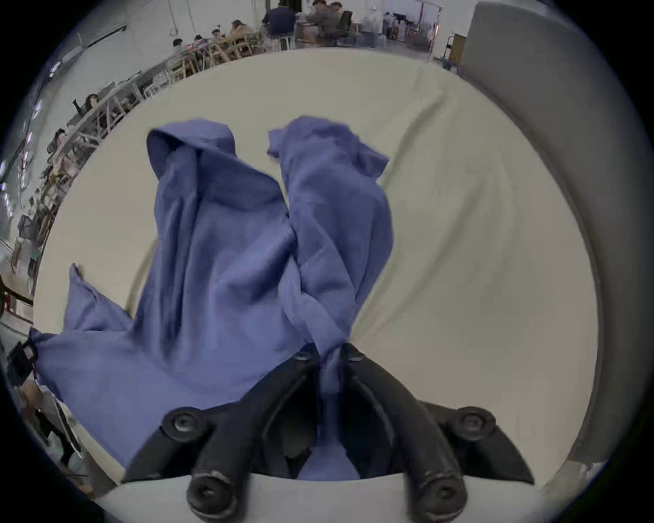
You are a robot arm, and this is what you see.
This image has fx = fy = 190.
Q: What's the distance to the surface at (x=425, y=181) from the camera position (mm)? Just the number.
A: 191
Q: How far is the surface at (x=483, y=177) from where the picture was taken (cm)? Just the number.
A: 20.1
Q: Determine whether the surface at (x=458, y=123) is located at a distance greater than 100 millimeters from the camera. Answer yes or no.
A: Yes.
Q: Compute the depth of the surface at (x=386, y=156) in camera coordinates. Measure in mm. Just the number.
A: 197
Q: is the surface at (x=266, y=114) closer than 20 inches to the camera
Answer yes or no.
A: Yes.
